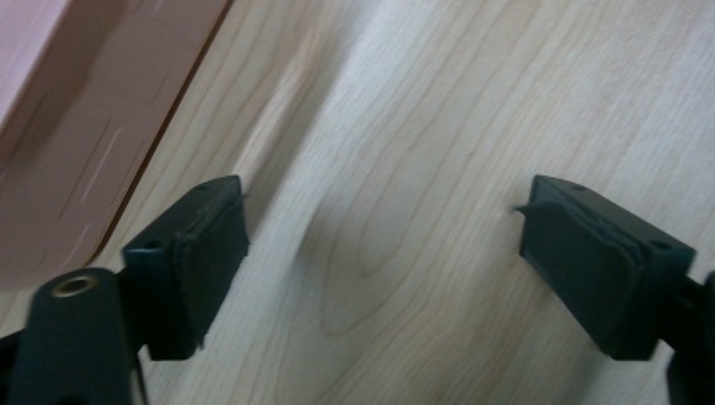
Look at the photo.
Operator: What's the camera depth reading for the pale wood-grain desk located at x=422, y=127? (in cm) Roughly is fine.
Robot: 11 centimeters
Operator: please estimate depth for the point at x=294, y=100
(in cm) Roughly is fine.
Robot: 12 centimeters
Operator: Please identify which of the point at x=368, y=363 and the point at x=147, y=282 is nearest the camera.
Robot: the point at x=147, y=282
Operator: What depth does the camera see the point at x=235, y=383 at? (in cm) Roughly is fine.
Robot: 12 centimeters
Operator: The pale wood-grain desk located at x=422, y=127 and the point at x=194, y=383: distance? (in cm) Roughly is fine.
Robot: 11 centimeters
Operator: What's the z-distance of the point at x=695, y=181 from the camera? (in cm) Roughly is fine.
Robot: 10 centimeters
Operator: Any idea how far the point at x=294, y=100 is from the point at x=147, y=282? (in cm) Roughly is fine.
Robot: 8 centimeters
